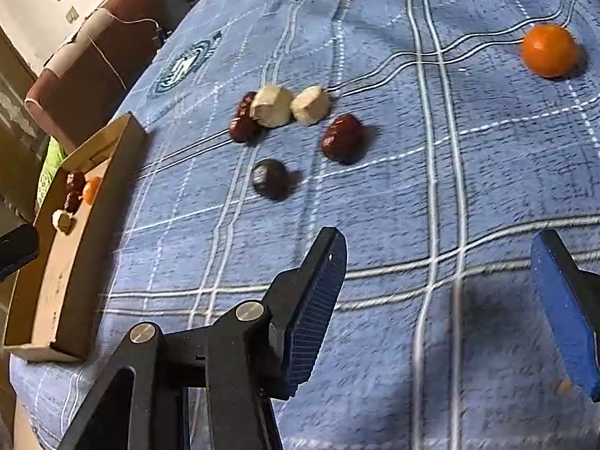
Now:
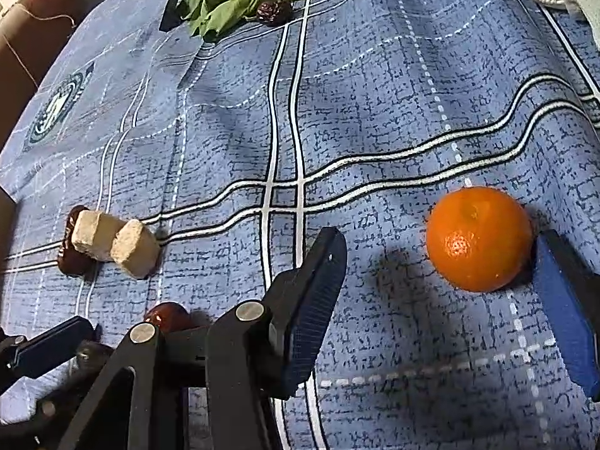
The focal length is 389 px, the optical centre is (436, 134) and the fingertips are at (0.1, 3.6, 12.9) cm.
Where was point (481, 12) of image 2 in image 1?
out of view
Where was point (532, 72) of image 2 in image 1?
out of view
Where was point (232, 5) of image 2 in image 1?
out of view
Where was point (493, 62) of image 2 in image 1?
out of view
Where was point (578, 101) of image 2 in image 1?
out of view
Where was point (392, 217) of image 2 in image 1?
[500, 56]
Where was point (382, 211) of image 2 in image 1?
[494, 54]
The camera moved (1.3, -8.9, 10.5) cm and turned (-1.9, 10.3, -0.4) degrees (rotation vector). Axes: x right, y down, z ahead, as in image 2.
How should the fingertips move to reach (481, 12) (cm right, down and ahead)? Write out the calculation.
Match in image 1: out of view, so can't triangulate
Depth ≈ 19.4 cm
Right of the camera ≈ 2.3 cm
Down from the camera ≈ -6.3 cm
From the fingertips = (right, down, depth) - fingertips = (2.3, -6.3, 19.4) - (0.1, 3.6, 12.9) = (2.2, -9.9, 6.5) cm
Would the fingertips close on that exact spot? no
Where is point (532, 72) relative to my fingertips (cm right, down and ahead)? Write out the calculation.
Match in image 1: out of view, so can't triangulate
Depth ≈ 14.9 cm
Right of the camera = (x - centre x) × depth / focal length = (532 - 436) × 14.9 / 389 = 3.7 cm
Down from the camera = (y - centre y) × depth / focal length = (72 - 134) × 14.9 / 389 = -2.4 cm
From the fingertips = (right, down, depth) - fingertips = (3.7, -2.4, 14.9) - (0.1, 3.6, 12.9) = (3.6, -6.0, 2.0) cm
Would the fingertips close on that exact spot? no
